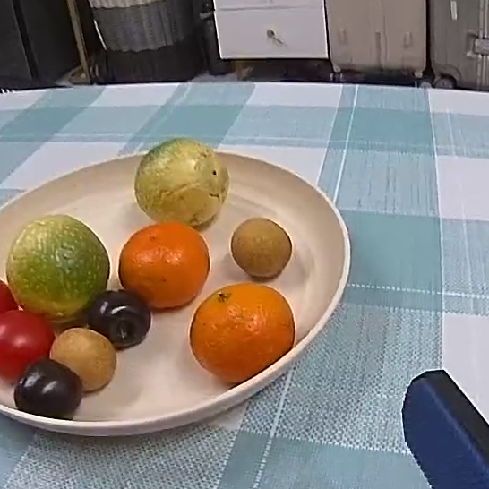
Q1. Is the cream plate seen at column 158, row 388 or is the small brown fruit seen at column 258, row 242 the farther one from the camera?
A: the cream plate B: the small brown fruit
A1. B

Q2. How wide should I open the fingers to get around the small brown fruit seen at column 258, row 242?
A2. 2.8 centimetres.

